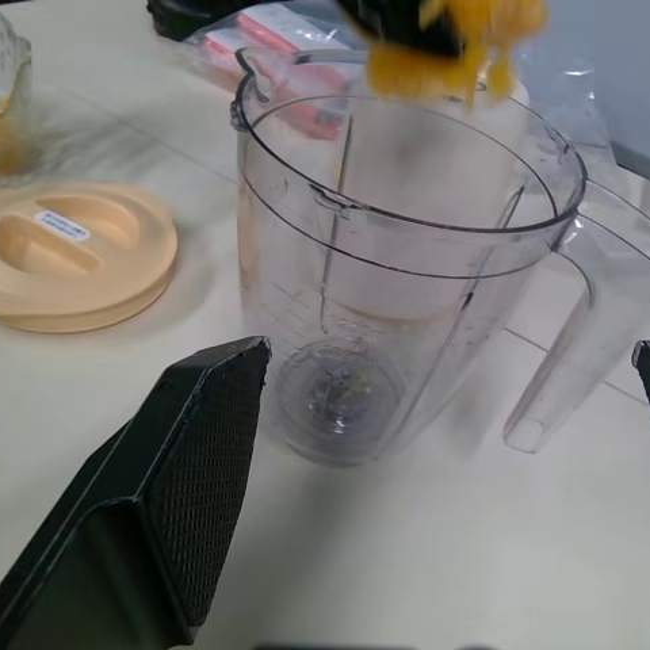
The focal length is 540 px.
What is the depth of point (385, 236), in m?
0.151
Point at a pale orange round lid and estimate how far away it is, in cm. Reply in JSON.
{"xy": [57, 256], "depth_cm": 32.6}
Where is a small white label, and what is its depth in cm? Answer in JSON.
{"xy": [62, 226], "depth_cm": 33.2}
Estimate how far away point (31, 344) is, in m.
0.297
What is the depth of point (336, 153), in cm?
25.6
